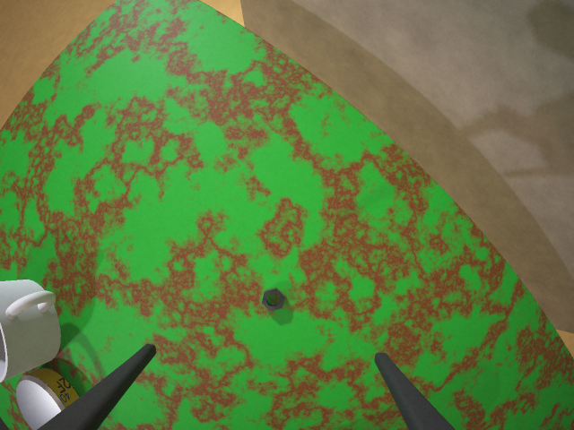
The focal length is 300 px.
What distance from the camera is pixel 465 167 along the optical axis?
0.406 m

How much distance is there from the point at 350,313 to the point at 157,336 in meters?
0.163

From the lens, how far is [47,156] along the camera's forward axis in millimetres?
239

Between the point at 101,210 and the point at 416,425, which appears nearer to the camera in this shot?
the point at 416,425

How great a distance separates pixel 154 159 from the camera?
0.239m

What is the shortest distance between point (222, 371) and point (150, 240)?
12.5 centimetres

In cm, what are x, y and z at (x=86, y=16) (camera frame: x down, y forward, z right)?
(-99.7, 101.4, -100.6)

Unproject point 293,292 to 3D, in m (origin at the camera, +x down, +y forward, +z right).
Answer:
(0.061, 0.228, 0.005)

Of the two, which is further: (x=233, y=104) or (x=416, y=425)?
(x=233, y=104)

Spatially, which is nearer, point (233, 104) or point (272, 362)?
point (272, 362)

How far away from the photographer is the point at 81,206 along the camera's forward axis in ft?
0.767

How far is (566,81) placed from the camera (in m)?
0.168

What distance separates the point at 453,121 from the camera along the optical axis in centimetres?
35.1

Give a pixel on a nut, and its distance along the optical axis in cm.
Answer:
(270,305), 22.0 cm

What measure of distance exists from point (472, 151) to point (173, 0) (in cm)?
44.0

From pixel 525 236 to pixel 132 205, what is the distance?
1.844 feet

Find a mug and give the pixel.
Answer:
(28, 328)

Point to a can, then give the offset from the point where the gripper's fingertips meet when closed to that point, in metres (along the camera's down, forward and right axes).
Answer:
(43, 396), offset (0.107, 0.053, -0.222)

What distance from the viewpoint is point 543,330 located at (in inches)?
8.82

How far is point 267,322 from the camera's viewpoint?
0.739 feet
